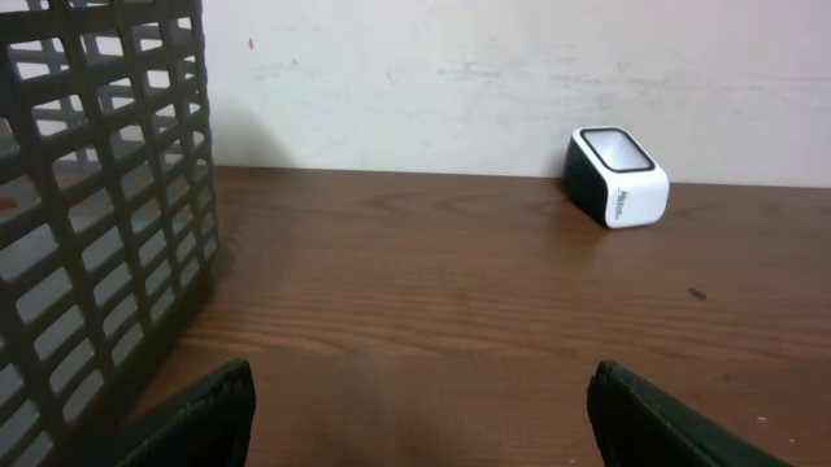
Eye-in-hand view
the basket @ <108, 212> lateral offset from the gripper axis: 15.9 cm left.
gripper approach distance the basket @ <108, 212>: 12.6 cm.
